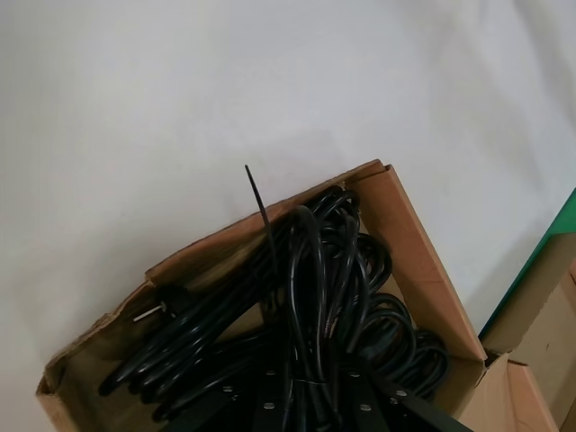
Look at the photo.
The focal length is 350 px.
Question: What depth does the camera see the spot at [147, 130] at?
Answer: About 22.6cm

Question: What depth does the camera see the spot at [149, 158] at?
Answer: About 22.5cm

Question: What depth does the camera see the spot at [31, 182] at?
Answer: About 19.1cm

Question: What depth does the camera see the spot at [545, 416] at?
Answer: About 31.8cm

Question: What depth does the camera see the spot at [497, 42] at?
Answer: About 46.8cm

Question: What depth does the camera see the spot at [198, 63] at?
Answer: About 25.0cm

